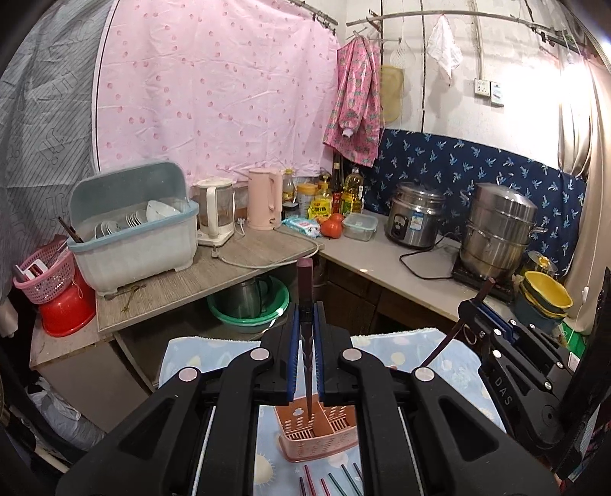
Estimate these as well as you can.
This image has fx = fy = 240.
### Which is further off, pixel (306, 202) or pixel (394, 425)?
pixel (306, 202)

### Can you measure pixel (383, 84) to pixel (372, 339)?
roughly 53.5 inches

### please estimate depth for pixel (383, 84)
roughly 43.3 inches

